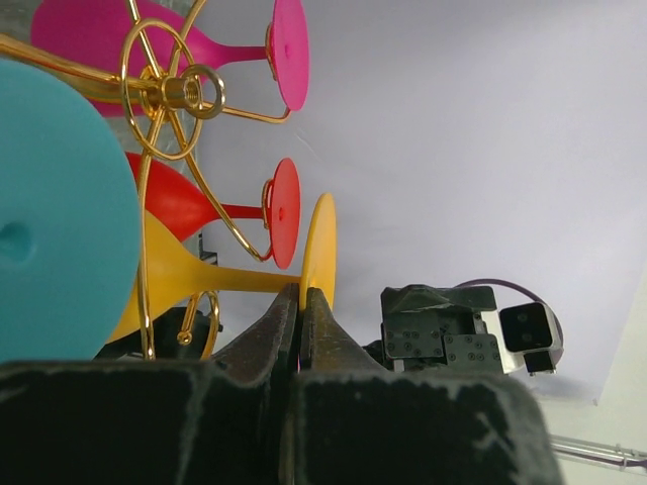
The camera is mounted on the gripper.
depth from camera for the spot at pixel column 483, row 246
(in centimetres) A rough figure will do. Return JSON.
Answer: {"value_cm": 78}
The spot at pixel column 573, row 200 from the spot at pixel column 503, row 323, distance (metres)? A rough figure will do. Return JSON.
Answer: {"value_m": 0.48}
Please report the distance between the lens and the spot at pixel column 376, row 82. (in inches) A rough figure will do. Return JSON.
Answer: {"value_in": 28}
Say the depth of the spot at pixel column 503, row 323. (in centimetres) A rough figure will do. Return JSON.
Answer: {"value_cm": 38}
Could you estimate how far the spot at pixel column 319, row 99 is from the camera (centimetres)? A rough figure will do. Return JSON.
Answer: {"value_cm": 75}
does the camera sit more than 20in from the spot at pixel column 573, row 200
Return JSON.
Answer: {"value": true}
